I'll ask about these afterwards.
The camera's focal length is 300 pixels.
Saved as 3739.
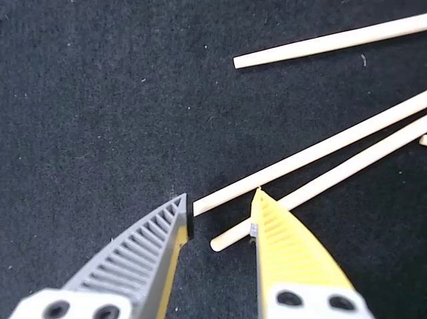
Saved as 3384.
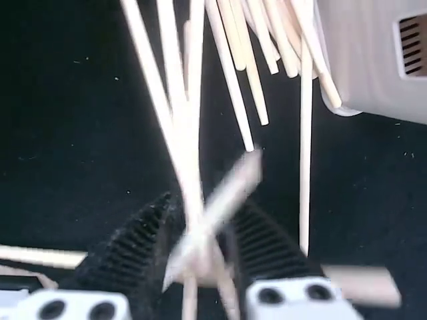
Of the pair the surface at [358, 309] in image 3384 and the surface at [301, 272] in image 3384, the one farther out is the surface at [358, 309] in image 3384.
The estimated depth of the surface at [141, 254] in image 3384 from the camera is 9.4 cm.
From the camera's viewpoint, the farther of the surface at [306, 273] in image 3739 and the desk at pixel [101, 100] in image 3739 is the desk at pixel [101, 100] in image 3739.
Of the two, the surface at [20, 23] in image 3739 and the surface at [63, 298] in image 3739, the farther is the surface at [20, 23] in image 3739.
